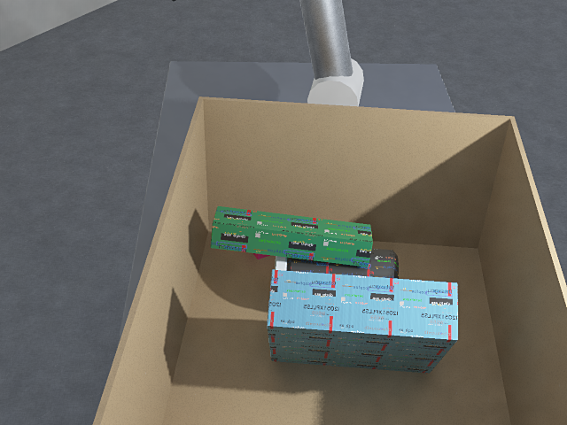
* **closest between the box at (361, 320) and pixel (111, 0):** the box at (361, 320)
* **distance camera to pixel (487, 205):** 104 centimeters
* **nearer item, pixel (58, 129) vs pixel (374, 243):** pixel (374, 243)
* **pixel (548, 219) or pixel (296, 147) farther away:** pixel (548, 219)
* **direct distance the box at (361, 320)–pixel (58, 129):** 221 centimeters
